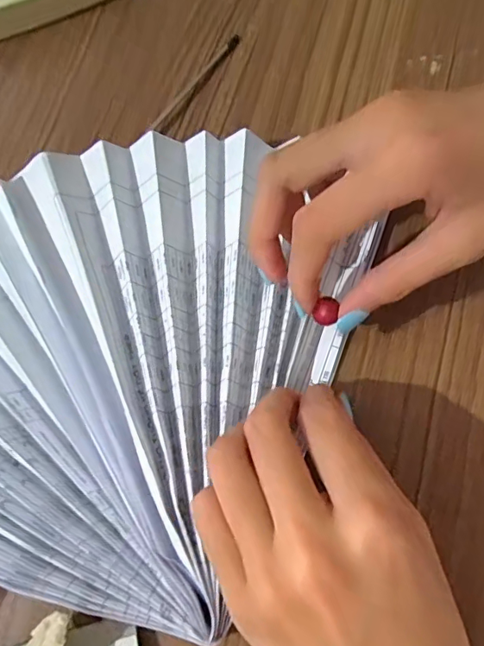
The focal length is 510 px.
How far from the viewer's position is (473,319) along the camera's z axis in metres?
0.221

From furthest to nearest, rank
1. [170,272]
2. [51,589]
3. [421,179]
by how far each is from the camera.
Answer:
[170,272] > [51,589] > [421,179]

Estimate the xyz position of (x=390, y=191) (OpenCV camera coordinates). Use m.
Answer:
(0.049, -0.043, 0.165)

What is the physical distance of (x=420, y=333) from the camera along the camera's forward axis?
0.725 ft

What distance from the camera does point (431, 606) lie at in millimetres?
143

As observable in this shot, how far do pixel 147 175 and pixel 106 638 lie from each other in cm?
18.8

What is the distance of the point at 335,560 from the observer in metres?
0.136

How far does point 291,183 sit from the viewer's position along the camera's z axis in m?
0.183

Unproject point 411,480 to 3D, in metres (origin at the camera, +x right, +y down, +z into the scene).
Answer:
(0.068, 0.063, 0.204)

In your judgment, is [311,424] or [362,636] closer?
[362,636]

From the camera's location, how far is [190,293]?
225mm

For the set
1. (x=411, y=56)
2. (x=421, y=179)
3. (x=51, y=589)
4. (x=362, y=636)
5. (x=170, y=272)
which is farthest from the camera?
(x=411, y=56)

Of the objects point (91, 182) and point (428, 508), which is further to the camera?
point (91, 182)

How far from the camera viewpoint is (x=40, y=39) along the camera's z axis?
11.21 inches

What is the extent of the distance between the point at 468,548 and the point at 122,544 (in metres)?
0.131

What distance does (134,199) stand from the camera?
0.772ft

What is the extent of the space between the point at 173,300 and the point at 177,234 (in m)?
0.034

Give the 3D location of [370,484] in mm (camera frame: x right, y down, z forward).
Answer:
(37, 46, 147)

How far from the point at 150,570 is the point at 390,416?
11.1 cm

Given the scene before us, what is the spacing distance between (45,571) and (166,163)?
0.578 ft

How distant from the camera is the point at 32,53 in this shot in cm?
28.8

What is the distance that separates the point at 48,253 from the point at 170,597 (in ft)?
0.495
